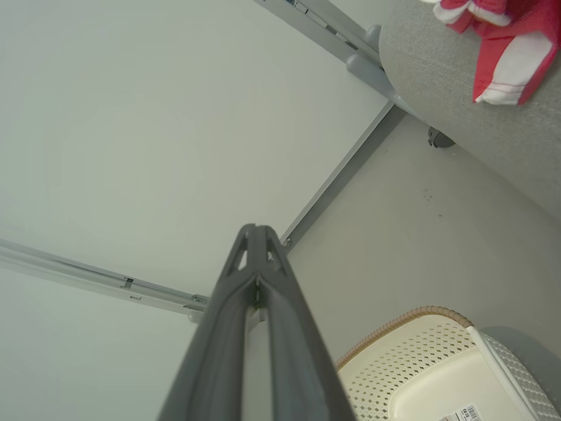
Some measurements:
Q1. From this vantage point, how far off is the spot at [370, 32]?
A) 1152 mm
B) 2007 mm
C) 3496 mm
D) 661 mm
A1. D

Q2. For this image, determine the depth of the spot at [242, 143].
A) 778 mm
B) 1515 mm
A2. A

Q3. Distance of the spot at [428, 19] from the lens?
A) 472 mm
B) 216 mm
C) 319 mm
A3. C

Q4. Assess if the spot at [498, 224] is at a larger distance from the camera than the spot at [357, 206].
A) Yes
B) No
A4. B

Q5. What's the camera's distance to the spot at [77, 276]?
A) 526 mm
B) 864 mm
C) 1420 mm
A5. B

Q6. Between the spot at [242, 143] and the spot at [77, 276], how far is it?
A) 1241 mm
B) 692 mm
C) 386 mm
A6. B

